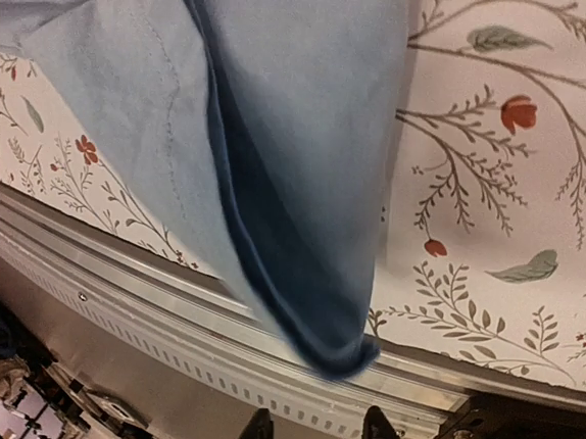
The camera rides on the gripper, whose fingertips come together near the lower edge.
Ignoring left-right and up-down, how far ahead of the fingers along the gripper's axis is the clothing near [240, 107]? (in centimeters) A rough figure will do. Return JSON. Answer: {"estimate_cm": 6}
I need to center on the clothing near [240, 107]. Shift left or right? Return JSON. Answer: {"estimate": "left"}
